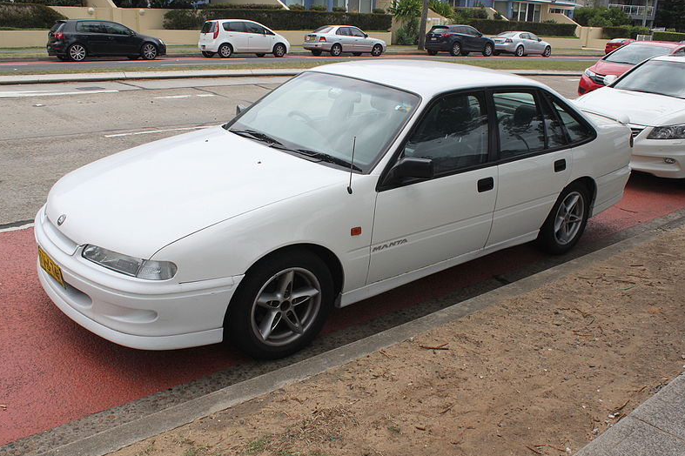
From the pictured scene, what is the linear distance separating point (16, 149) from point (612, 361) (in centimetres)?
830

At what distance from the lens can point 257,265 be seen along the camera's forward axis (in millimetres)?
3783

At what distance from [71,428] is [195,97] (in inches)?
495

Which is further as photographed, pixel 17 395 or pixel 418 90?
pixel 418 90

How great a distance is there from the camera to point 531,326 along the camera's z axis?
443 cm

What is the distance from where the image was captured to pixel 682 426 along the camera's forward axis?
10.6ft

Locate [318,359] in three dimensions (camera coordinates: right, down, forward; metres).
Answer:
(-0.14, 0.76, 3.86)

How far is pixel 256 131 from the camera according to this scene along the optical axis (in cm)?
505

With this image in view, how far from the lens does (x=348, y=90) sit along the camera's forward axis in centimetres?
503

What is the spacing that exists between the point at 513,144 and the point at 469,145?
533 mm

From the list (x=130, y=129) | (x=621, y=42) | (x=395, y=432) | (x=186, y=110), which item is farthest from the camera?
(x=621, y=42)

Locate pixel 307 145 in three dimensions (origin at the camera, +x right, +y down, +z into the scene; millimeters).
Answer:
(-244, -576, 4679)

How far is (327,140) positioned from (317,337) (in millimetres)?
1362

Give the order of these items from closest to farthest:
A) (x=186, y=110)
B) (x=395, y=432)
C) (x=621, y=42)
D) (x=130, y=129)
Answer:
(x=395, y=432) < (x=130, y=129) < (x=186, y=110) < (x=621, y=42)

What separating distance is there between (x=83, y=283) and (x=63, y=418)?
717 mm

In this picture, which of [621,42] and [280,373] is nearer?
[280,373]

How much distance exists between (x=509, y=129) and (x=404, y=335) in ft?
6.70

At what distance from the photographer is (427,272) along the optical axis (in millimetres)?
4887

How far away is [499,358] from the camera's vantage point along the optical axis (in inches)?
157

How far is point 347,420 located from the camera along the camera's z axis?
325 centimetres

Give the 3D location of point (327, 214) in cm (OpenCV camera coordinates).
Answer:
(-9, -8, 403)

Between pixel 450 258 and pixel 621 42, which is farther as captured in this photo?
pixel 621 42

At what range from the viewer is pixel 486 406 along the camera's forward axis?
3454 millimetres
